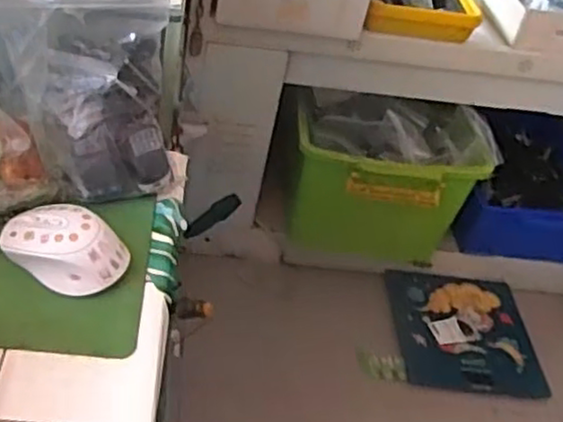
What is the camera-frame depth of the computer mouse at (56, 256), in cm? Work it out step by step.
Edge pixels: (0, 250), (128, 250)
Actual span across the line of sight ≈ 9.9 cm
Apparent span = 128 - 0 = 128 px
Focal length ≈ 680 px
Distance from the camera = focal length · actual span / apparent span = 680 · 9.9 / 128 = 52.6 cm
